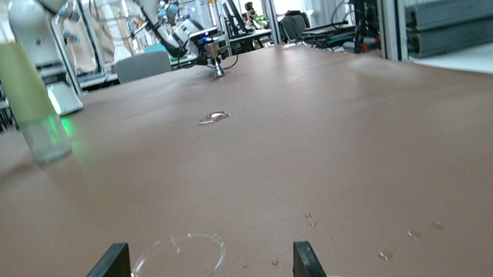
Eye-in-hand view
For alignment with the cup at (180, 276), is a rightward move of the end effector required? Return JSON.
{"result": false}
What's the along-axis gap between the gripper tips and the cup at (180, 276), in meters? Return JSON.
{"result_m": 0.062}
